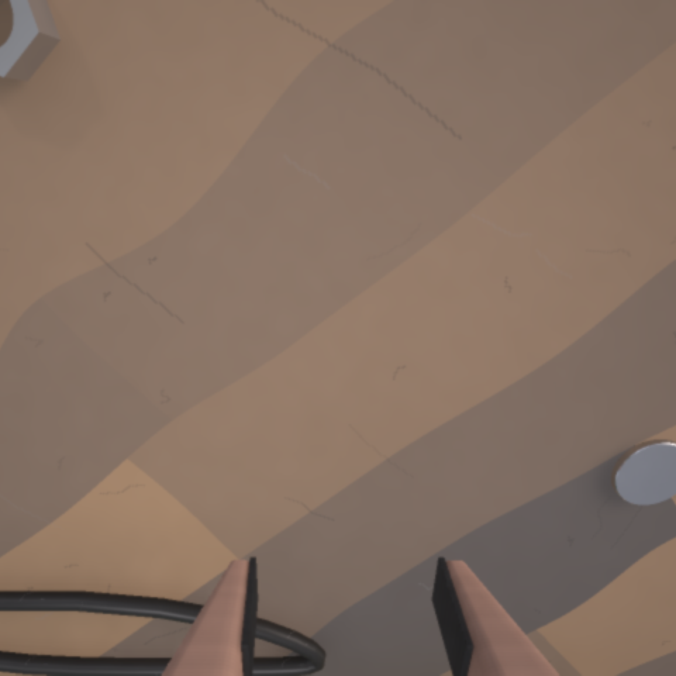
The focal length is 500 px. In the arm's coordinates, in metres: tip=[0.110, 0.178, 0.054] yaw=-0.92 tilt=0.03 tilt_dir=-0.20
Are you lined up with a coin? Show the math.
Coin: at (652, 472)
Spot straight below the gripper: (334, 495)
Offset right in the image ~ 0.077 m
Offset up in the image ~ 0.008 m
Image right, in the arm's axes = (cos(yaw), sin(yaw)) = (cos(-0.92), sin(-0.92)) = (0.606, -0.796)
Image up, in the arm's axes = (-sin(yaw), cos(yaw)) = (0.796, 0.606)
Move = offset right * image right + offset up * image up = 0.077 * (0.606, -0.796) + 0.008 * (0.796, 0.606) = (0.053, -0.056) m
Goal = tip + move = (0.110, 0.178) + (0.053, -0.056) = (0.163, 0.122) m
Length of the move = sqrt(0.053**2 + (-0.056)**2) = 0.077 m
Lined up (within 0.02 m)? 0.077 >= 0.02, so no
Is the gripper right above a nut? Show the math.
Nut: at (4, 61)
Spot straight below the gripper: (334, 495)
Offset right in the image ~ -0.055 m
Offset up in the image ~ 0.095 m
Image right, in the arm's axes = (cos(yaw), sin(yaw)) = (cos(-0.92), sin(-0.92)) = (0.606, -0.796)
Image up, in the arm's axes = (-sin(yaw), cos(yaw)) = (0.796, 0.606)
Move = offset right * image right + offset up * image up = -0.055 * (0.606, -0.796) + 0.095 * (0.796, 0.606) = (0.042, 0.101) m
Goal = tip + move = (0.110, 0.178) + (0.042, 0.101) = (0.152, 0.279) m
Length of the move = sqrt(0.042**2 + 0.101**2) = 0.109 m
Lined up (within 0.02 m)? 0.109 >= 0.02, so no
